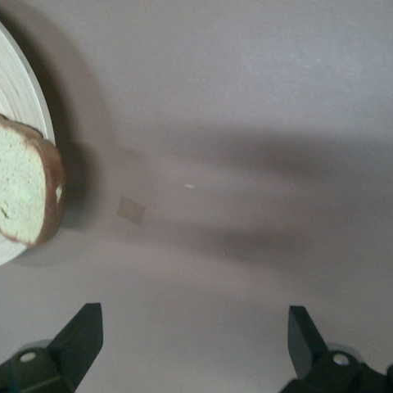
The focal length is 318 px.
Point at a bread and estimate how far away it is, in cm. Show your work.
Location: (9, 184)
Edges: (13, 121), (18, 243)
Apparent size = sqrt((18 - 13)^2 + (243 - 121)^2) = 122 px
True size ≈ 11.3 cm
Depth = focal length * true size / apparent size = 318 * 11.3 / 122 = 29.5 cm
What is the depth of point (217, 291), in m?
0.335
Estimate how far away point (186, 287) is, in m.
0.344
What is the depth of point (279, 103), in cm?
27.0
